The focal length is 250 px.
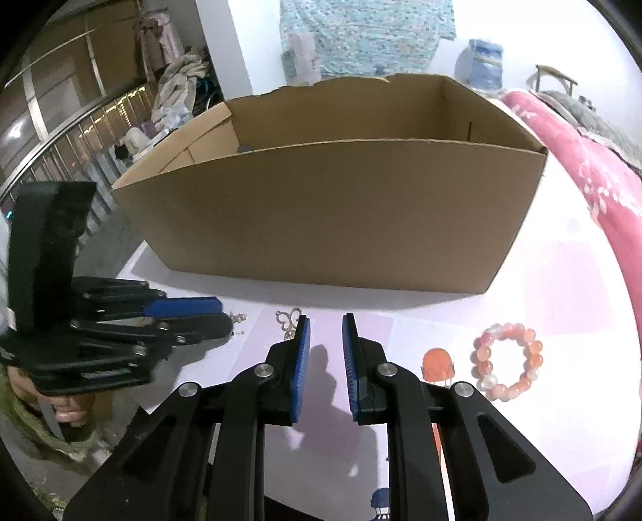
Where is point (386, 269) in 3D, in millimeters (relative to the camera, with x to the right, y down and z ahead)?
(33, 5, 139)

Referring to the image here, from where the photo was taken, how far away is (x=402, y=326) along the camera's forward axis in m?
0.140

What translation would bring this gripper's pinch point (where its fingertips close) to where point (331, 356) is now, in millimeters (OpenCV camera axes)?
(0, 22, 11)

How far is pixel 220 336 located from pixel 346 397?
0.297 ft

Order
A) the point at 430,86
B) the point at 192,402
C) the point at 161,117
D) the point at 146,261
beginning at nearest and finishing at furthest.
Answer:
the point at 192,402 → the point at 430,86 → the point at 146,261 → the point at 161,117

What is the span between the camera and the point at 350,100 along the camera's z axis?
22.1 cm

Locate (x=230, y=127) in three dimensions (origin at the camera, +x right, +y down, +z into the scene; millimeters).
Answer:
(-128, -173, 265)

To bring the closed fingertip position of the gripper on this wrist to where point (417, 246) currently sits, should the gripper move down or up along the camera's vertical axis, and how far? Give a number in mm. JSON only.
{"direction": "up", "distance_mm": 44}

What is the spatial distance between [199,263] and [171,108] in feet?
5.798

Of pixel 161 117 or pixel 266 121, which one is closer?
pixel 266 121

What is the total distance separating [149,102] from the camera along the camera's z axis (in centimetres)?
137.5

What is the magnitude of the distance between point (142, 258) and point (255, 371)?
10.79 inches

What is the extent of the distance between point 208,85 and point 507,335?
2108mm

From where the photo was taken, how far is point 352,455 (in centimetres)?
10.2

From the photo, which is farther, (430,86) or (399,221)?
(430,86)

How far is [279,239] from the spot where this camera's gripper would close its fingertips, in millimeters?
57

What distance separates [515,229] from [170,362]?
0.243 metres

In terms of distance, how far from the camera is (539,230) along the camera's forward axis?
156mm

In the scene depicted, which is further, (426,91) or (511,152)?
(426,91)

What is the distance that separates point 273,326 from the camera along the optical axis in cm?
15.9

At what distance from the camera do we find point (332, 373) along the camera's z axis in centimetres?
13.4

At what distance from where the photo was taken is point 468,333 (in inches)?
4.96

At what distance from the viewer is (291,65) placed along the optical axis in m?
1.407

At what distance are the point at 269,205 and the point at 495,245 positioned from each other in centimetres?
11.6

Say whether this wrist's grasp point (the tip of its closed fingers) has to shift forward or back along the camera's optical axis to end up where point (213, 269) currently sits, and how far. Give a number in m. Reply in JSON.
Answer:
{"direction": "forward", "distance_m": 0.059}

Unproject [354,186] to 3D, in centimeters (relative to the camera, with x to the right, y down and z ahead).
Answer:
(1.0, -3.0, 9.7)

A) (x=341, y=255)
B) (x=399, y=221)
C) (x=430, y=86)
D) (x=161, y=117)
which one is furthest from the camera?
(x=161, y=117)
